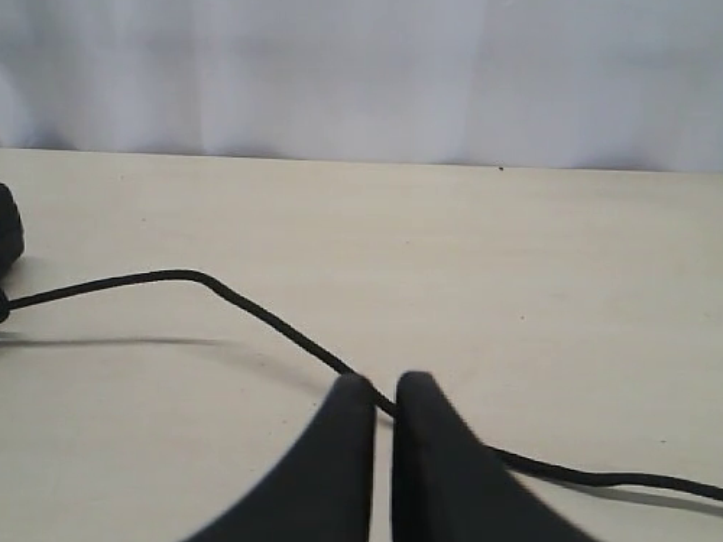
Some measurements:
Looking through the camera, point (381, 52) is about 681 mm away.
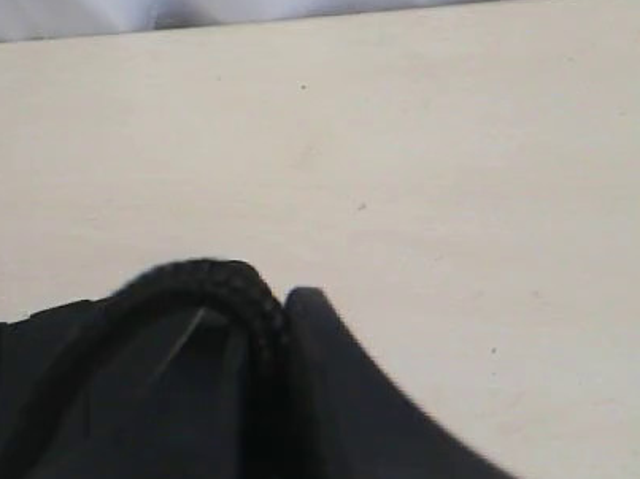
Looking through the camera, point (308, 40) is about 490 mm away.
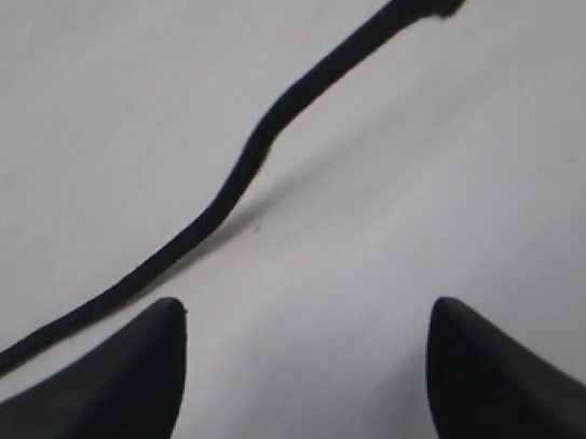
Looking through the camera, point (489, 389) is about 88 mm away.
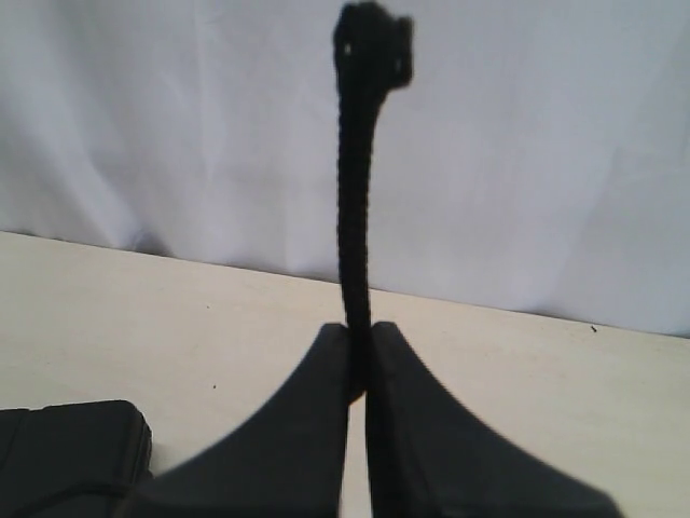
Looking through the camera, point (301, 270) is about 572 mm away.
